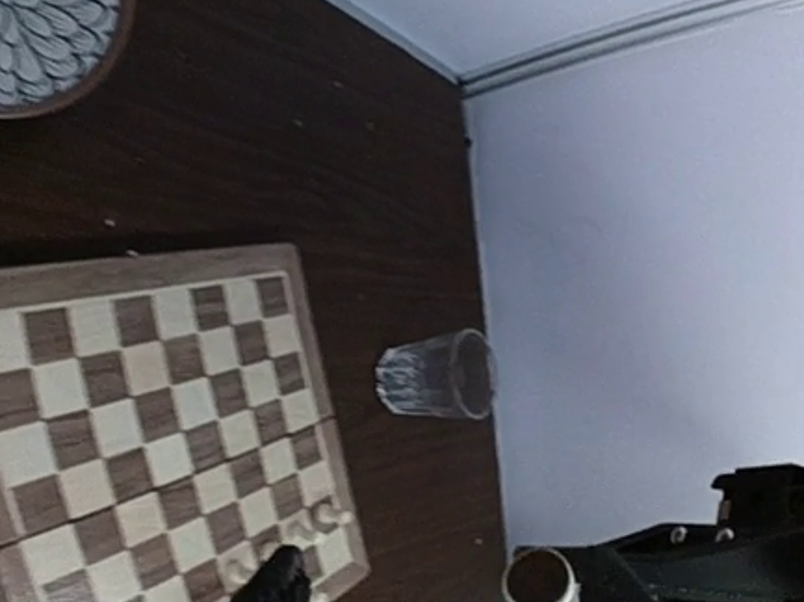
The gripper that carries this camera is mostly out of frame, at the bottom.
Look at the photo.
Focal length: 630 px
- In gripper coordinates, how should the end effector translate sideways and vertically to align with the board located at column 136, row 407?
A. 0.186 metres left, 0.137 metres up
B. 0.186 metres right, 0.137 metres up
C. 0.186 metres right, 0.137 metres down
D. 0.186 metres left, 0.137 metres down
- D.
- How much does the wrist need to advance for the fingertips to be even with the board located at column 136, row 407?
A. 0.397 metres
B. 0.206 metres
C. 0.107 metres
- B.
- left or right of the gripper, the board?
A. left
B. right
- A.
